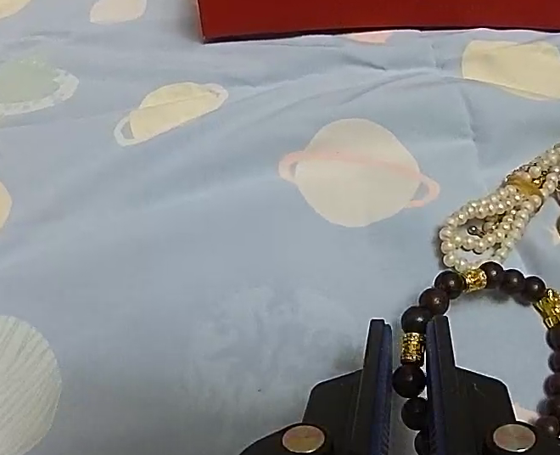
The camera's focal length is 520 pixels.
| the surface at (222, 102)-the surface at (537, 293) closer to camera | The surface at (537, 293) |
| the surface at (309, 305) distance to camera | 15.1 cm |
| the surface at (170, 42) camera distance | 21.8 cm |
